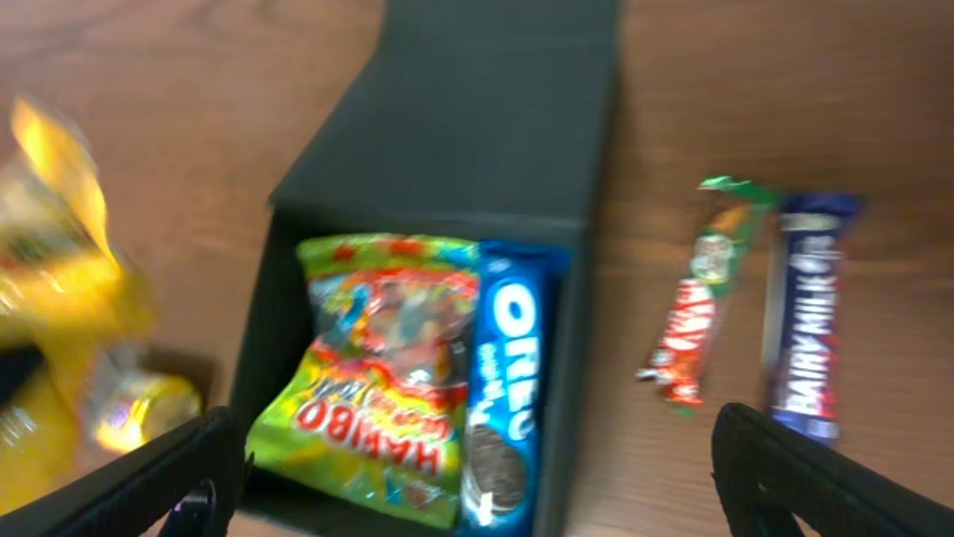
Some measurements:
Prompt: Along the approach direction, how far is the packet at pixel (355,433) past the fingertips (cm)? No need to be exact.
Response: about 17 cm

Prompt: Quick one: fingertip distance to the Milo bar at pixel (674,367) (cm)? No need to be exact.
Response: about 21 cm

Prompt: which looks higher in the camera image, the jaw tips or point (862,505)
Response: the jaw tips

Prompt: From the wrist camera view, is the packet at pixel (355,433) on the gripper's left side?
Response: yes

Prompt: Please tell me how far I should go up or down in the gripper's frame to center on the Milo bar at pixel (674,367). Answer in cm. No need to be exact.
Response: down by 9 cm

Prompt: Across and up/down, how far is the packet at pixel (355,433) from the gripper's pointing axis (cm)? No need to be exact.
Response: left by 8 cm / down by 16 cm

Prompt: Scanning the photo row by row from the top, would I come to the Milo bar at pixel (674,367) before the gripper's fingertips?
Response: yes

